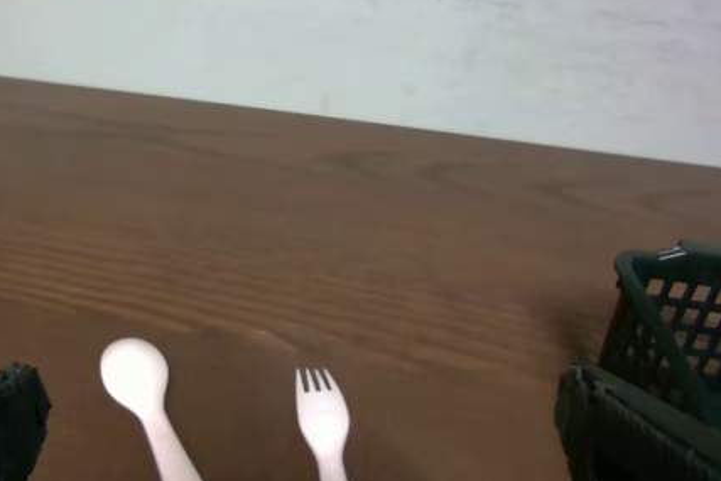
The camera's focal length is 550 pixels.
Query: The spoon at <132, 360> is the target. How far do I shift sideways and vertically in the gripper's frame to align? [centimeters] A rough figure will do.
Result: Left by 9cm; down by 14cm.
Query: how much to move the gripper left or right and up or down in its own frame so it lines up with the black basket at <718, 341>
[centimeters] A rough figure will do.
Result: Right by 23cm; down by 12cm.
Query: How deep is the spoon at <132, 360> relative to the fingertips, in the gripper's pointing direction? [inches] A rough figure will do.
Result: Approx. 6in.
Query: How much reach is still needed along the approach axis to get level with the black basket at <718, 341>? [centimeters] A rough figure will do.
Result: Approx. 16cm.
